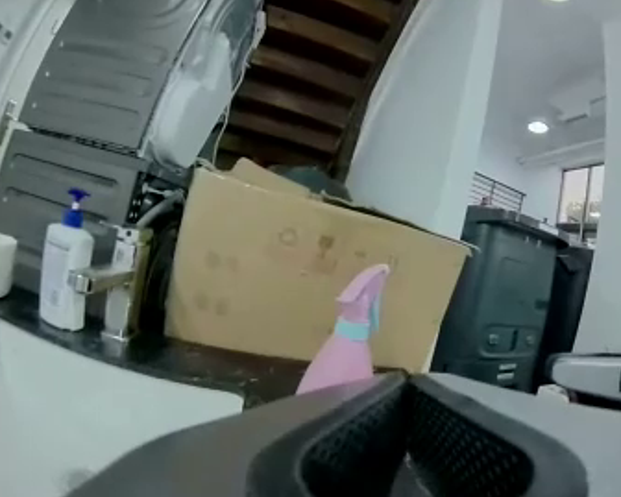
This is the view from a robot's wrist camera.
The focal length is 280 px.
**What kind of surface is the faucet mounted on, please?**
A dark countertop by a sink

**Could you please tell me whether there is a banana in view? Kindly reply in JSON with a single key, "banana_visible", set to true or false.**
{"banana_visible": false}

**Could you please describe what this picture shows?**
A pink spray bottle stands in front of a large cardboard box, with a faucet and a white pump bottle beside a sink on the left and dark bins on the right.

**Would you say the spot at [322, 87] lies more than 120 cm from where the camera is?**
yes

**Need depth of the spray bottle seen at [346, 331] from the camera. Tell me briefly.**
Around 24.4 cm.

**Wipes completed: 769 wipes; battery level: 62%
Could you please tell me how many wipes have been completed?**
769 wipes

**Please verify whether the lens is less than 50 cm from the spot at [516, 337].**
no

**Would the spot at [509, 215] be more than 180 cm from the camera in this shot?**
no

